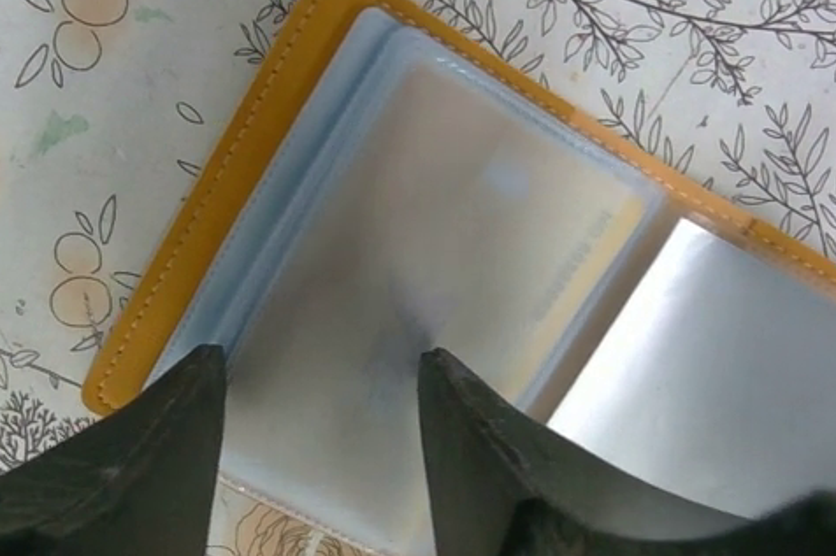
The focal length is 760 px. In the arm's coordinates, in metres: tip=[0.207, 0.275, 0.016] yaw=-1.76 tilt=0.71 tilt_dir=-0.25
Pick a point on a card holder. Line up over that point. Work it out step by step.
Card holder: at (424, 213)
Going straight down, the gripper lands at: (320, 357)
Gap right in the picture ≈ 0.021 m
Gap up in the picture ≈ 0.029 m
Picture right, in the arm's axes = (cos(yaw), sin(yaw)) = (cos(-1.76), sin(-1.76)) = (-0.188, -0.982)
Picture up, in the arm's axes = (-sin(yaw), cos(yaw)) = (0.982, -0.188)
Move = gap right × picture right + gap up × picture up = 0.021 × (-0.188, -0.982) + 0.029 × (0.982, -0.188) = (0.025, -0.026) m
Target = tip + move = (0.207, 0.275) + (0.025, -0.026) = (0.232, 0.249) m
Length of the move = √(0.025² + (-0.026)²) = 0.036 m
Lined up to begin with (within 0.02 m)? 0.036 ≥ 0.02, so no
